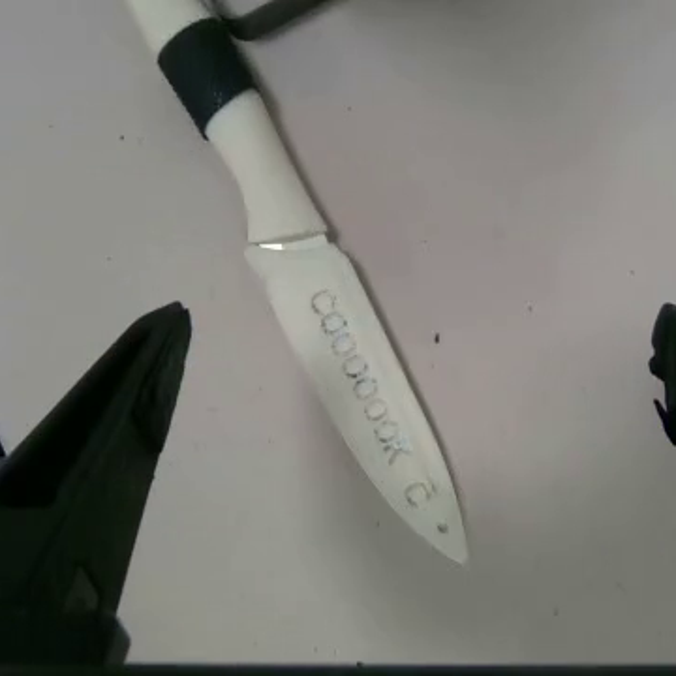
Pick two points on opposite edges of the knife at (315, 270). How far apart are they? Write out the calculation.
Real size ≈ 2.5 cm
Opposite edges: (269, 295), (344, 256)
Size in the image = √((344 − 269)² + (295 − 256)²) = 85 px
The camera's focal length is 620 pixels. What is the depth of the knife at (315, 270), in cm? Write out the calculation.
Depth = focal length × real size / size in the image = 620 × 2.5 / 85 = 18.2 cm
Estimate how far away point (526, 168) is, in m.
0.170
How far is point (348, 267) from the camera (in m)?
0.176
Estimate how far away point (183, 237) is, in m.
0.181
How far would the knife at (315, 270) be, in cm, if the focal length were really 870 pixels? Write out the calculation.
Depth = focal length × real size / size in the image = 870 × 2.5 / 85 = 25.6 cm
